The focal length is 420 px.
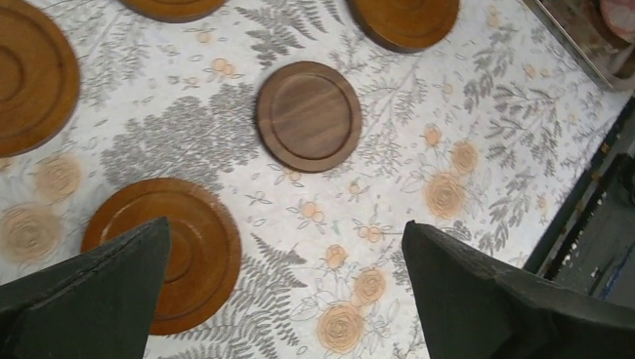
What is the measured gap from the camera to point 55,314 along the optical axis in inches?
2.87

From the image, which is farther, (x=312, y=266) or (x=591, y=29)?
(x=591, y=29)

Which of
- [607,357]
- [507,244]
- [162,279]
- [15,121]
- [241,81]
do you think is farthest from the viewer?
[507,244]

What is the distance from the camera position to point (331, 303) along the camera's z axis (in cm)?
33.8

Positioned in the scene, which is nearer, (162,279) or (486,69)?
(162,279)

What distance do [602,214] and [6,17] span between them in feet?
1.795

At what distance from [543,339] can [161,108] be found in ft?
0.944

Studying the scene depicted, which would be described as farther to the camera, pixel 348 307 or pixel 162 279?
pixel 348 307

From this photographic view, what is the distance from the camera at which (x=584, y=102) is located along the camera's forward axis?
1.472 feet

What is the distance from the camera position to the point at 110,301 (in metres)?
0.097

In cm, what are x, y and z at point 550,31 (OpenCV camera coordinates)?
(23.6, -15.1, 43.9)

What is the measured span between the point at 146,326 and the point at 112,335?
26 mm

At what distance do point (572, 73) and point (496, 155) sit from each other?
5.30 inches

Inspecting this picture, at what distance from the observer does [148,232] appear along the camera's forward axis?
0.124 m

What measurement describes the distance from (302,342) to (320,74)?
0.702ft

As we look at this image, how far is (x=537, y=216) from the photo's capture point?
41.7 cm

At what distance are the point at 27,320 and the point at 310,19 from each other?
1.071ft

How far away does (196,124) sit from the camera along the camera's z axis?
311 millimetres

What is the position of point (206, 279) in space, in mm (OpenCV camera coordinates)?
(-80, 72, 298)

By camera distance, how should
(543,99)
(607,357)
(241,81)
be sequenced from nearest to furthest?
(607,357), (241,81), (543,99)

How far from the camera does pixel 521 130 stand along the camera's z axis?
41.7 cm

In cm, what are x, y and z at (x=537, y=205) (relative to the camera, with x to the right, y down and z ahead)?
(21.3, 2.5, 41.8)

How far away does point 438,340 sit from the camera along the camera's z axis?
4.75 inches
